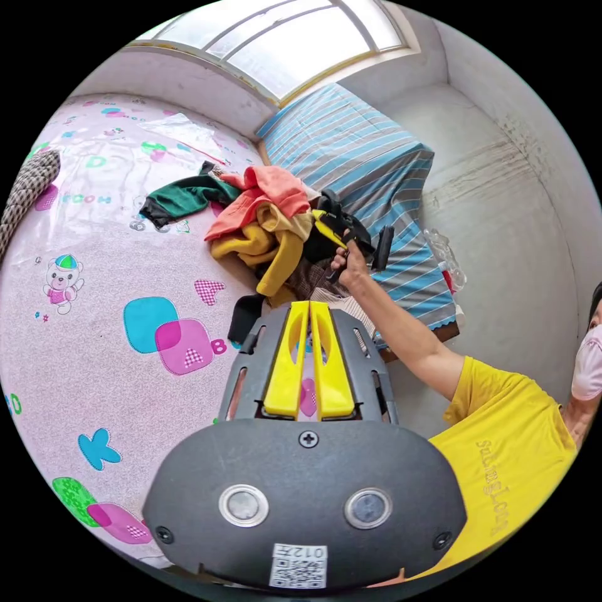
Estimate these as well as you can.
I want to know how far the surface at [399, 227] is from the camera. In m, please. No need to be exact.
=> 1.27
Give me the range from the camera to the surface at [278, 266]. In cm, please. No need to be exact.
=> 76
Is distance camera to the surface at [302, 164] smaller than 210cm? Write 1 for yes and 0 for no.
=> 1
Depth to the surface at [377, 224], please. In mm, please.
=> 1355
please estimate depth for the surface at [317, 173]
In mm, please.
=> 1369
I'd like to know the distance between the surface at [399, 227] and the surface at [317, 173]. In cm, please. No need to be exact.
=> 90
